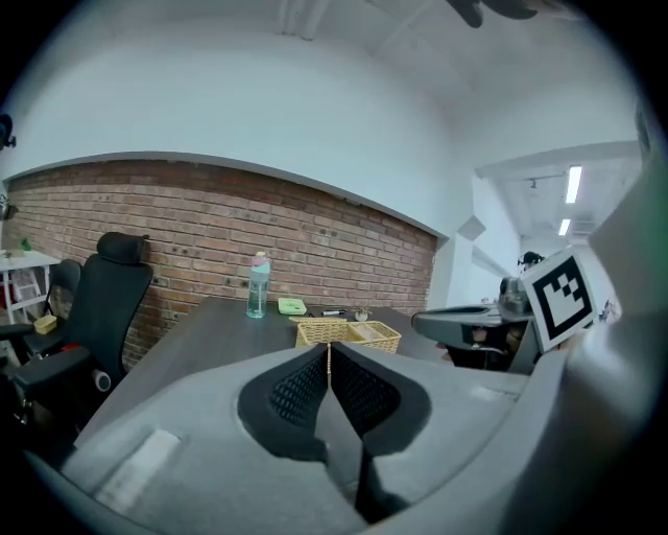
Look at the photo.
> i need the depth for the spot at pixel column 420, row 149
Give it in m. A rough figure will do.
1.02 meters
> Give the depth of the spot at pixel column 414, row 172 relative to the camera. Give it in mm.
1004 millimeters
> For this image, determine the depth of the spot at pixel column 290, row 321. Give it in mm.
651 millimeters
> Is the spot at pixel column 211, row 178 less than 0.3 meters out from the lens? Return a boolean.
false
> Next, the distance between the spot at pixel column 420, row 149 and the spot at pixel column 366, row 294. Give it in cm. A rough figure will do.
125 centimeters
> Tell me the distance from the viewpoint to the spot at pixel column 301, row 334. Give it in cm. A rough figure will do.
39 centimeters
